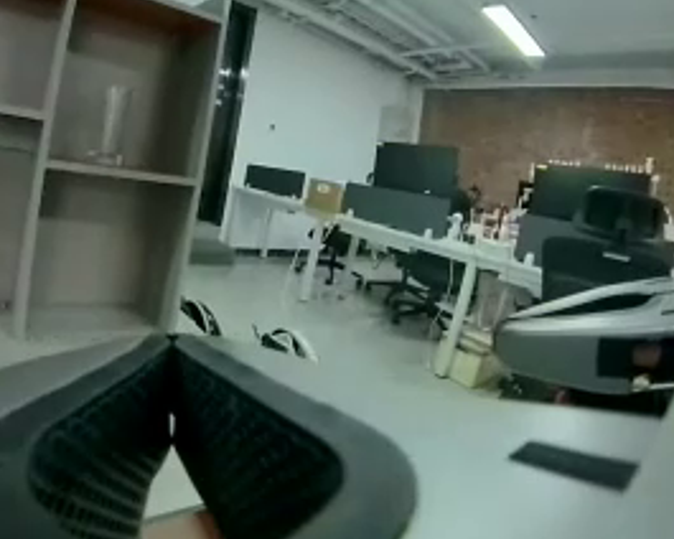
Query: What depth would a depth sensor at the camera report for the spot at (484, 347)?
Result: ~243 cm
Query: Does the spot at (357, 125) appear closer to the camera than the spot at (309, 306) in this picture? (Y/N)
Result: N
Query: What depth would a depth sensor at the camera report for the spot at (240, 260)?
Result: ~404 cm
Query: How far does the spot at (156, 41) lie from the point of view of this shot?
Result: ~55 cm
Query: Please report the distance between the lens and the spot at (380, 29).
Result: ~410 cm
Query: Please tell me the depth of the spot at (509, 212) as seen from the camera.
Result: ~240 cm
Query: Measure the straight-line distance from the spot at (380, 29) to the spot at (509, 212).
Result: ~297 cm
